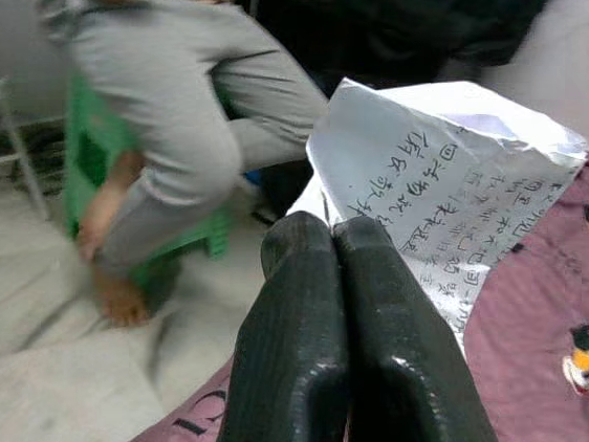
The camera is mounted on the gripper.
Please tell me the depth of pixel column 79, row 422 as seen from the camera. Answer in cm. 80.3 cm
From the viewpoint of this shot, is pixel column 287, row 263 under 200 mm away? yes
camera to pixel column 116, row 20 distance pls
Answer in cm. 66.6 cm
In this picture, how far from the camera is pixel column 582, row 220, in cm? 84.9 cm
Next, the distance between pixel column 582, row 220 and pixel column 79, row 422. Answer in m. 1.048 m
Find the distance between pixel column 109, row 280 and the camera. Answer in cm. 88.0 cm
